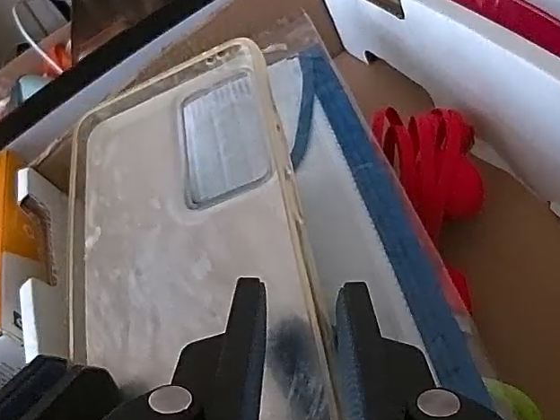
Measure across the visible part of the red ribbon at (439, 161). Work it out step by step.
Real span ≈ 3.9 cm
Edges: (414, 116), (469, 216)
Apparent span = √((469 − 414)² + (216 − 116)²) = 114 px
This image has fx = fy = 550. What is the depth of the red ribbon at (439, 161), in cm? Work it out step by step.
Depth = focal length × real span ÷ apparent span = 550 × 3.9 ÷ 114 = 18.8 cm
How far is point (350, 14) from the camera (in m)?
0.246
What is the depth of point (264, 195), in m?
0.154
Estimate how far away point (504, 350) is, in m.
0.151
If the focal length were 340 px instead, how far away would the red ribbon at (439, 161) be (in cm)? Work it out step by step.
Depth = focal length × real span ÷ apparent span = 340 × 3.9 ÷ 114 = 11.6 cm
